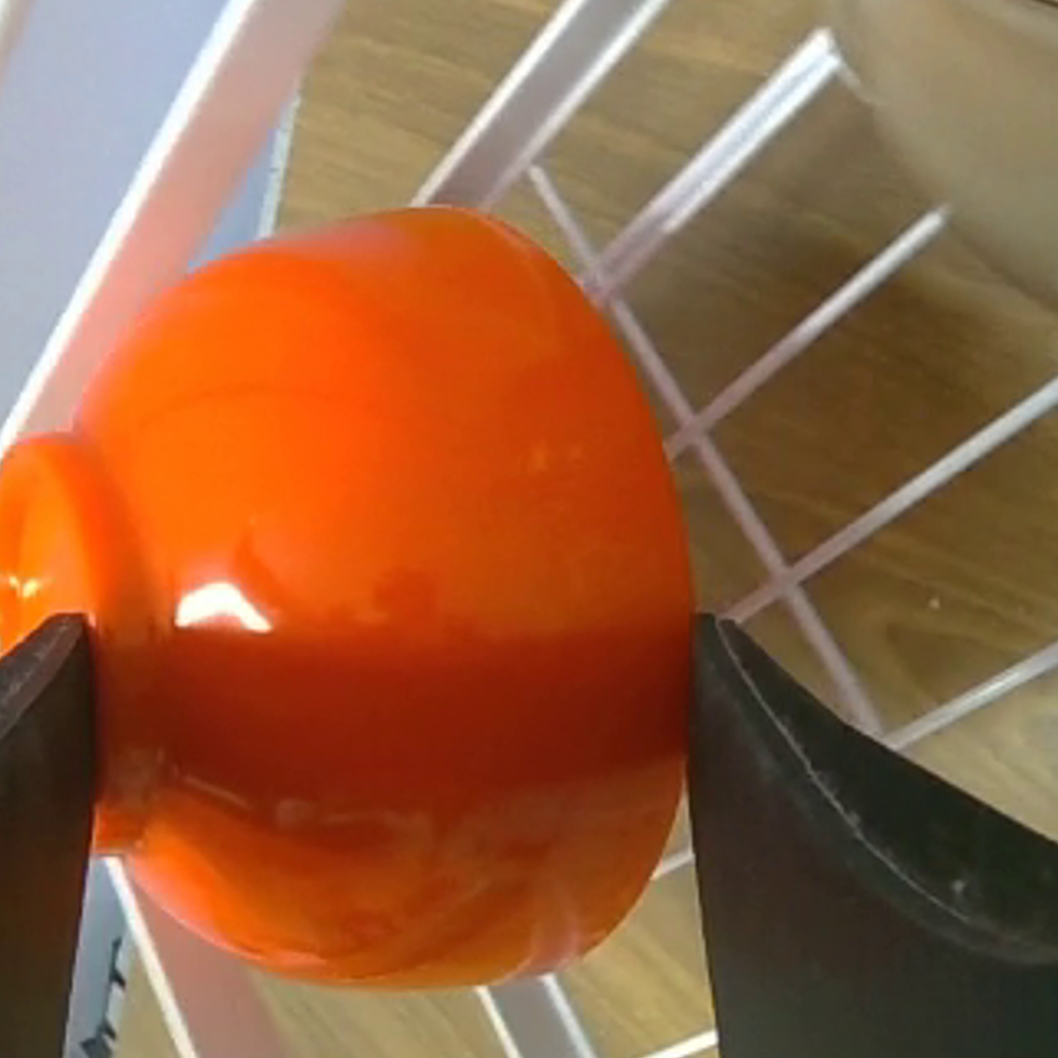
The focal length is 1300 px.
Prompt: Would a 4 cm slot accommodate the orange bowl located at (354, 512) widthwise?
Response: no

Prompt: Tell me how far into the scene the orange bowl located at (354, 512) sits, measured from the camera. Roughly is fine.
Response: About 13 cm.

